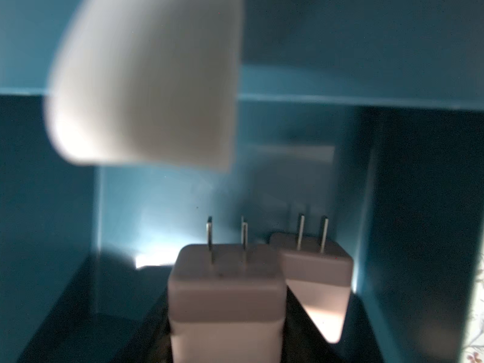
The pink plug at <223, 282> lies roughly 0.031 meters from the fingertips.
